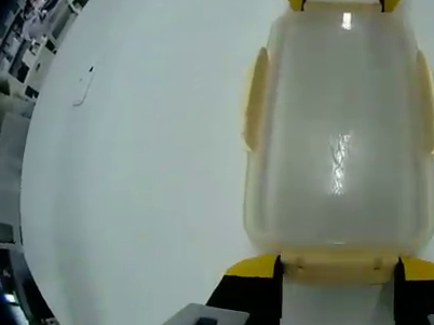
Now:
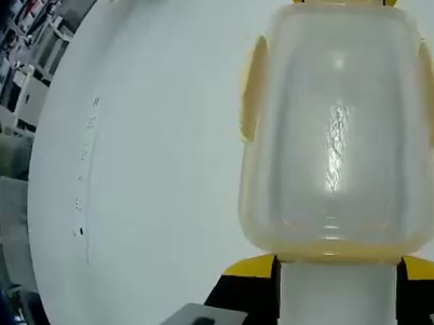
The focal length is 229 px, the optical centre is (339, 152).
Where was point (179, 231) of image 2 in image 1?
[211, 5]
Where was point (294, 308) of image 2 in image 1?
[311, 30]
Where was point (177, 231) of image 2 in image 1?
[209, 6]
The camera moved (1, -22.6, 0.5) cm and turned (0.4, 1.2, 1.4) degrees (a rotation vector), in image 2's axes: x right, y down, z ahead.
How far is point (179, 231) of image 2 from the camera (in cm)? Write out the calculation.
Same point in image 1: (211, 5)
Lens distortion: too large to triangulate
Estimated depth ≈ 16.9 cm
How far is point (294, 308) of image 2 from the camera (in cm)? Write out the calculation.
Same point in image 1: (311, 30)
Lens distortion: too large to triangulate
Estimated depth ≈ 15.7 cm
